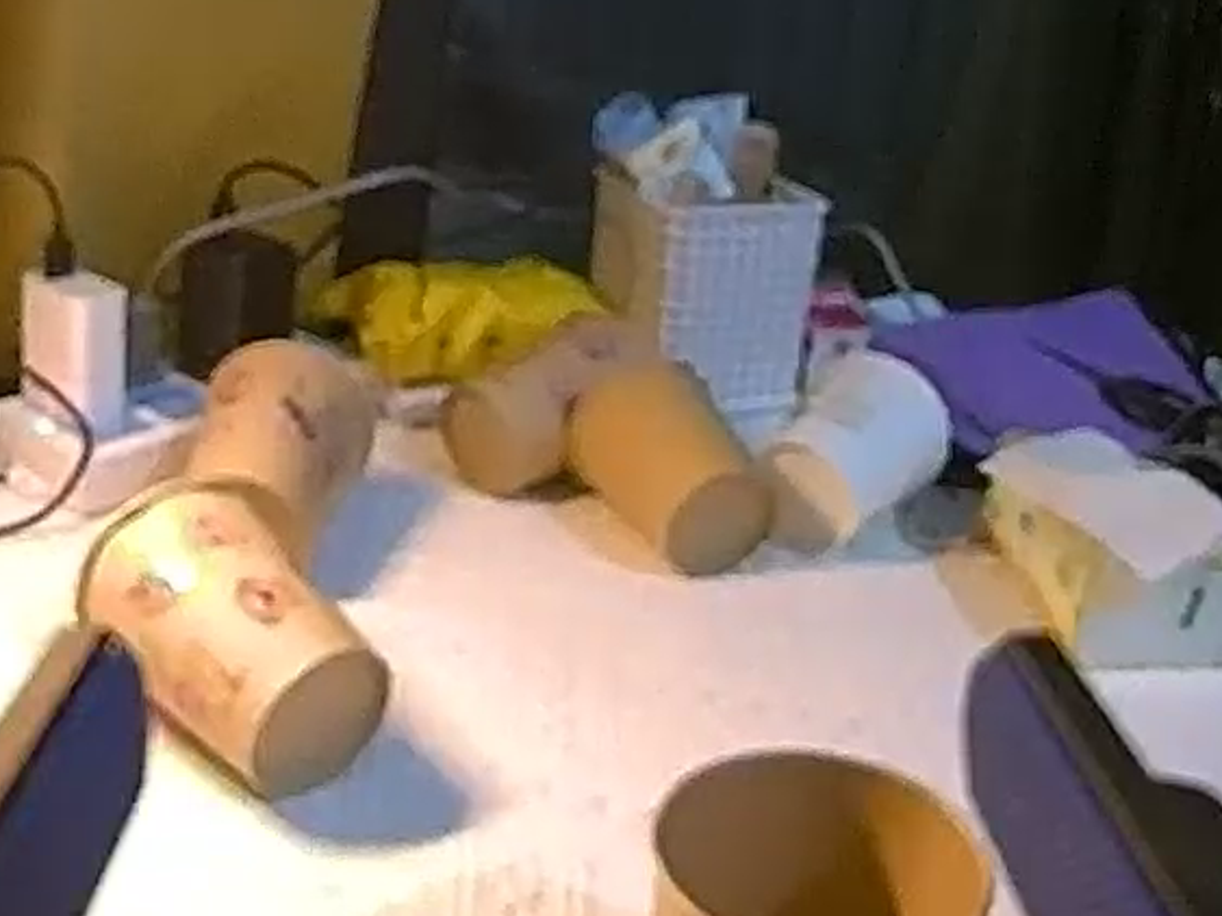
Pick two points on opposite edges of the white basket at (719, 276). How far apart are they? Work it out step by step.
Actual size ~ 11.2 cm
Opposite edges: (597, 287), (807, 303)
Apparent size = sqrt((807 - 597)**2 + (303 - 287)**2) = 211 px
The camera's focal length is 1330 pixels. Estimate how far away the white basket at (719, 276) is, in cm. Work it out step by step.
Depth = focal length * actual size / apparent size = 1330 * 11.2 / 211 = 70.6 cm
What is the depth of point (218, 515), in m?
0.398
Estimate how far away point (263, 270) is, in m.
0.590
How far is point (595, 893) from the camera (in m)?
0.348
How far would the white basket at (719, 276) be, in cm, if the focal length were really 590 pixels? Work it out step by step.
Depth = focal length * actual size / apparent size = 590 * 11.2 / 211 = 31.3 cm
